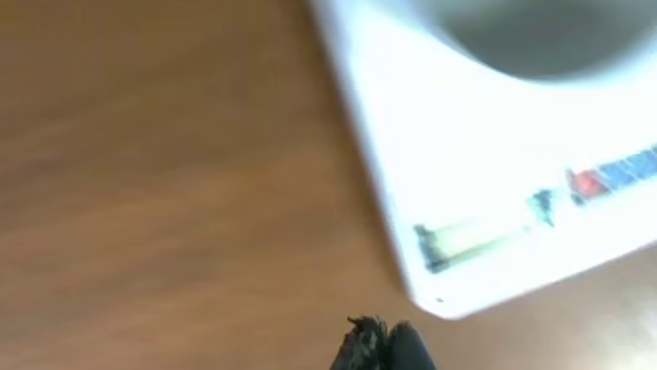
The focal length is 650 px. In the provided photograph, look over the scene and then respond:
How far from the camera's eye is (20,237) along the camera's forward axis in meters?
0.291

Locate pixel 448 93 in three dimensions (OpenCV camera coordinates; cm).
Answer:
(5.2, -3.9, 27.3)

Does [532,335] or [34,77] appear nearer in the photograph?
[34,77]

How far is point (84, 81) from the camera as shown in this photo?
0.287 meters

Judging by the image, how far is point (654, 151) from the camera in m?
0.292

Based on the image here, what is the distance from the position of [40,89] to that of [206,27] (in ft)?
0.242

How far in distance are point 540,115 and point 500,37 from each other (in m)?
0.044

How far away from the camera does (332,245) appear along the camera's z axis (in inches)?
11.92

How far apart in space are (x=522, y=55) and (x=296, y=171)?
0.368ft

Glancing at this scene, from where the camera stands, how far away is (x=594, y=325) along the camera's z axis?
319 mm

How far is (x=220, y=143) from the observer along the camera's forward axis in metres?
0.294

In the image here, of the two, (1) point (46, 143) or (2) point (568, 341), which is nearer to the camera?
(1) point (46, 143)

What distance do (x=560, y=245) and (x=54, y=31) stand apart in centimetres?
24.3

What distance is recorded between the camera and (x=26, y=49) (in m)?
0.285

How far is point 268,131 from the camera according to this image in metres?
0.295

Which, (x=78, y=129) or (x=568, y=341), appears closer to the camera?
(x=78, y=129)

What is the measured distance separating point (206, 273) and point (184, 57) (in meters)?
0.096

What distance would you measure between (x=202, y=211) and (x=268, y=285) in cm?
4.4

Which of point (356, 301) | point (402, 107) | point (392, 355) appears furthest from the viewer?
point (356, 301)

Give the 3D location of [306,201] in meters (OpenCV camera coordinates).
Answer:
(-0.009, 0.007, 0.300)

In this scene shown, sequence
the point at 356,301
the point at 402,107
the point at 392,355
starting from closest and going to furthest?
the point at 392,355, the point at 402,107, the point at 356,301

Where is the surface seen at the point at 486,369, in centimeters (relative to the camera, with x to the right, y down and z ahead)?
(7.7, 8.9, 31.5)

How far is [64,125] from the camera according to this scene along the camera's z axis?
28.8cm
